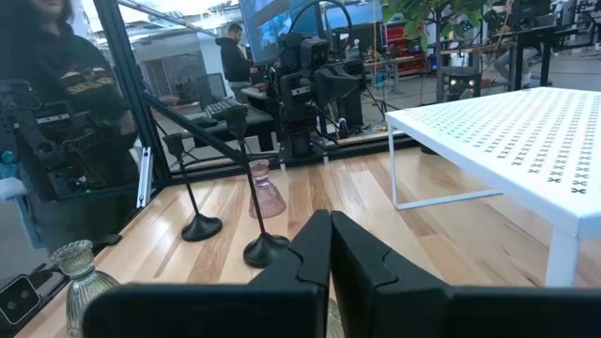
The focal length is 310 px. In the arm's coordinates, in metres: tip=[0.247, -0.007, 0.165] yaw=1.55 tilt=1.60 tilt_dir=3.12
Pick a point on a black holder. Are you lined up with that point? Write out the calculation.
Black holder: pixel (205, 225)
Going straight down, the gripper lands: below the image
Error right in the image ≈ -0.201 m
Error up in the image ≈ 0.356 m
Image right, in the arm's axes = (cos(yaw), sin(yaw)) = (cos(1.55), sin(1.55)) = (0.021, 1.000)
Image up, in the arm's axes = (-sin(yaw), cos(yaw)) = (-1.000, 0.021)
Move = error right × image right + error up × image up = -0.201 × (0.021, 1.000) + 0.356 × (-1.000, 0.021) = (-0.360, -0.194) m
Goal = tip + move = (0.247, -0.007) + (-0.360, -0.194) = (-0.113, -0.201) m
Distance to move = √((-0.360)² + (-0.194)²) = 0.409 m
Lined up (within 0.02 m)? 0.409 ≥ 0.02, so no
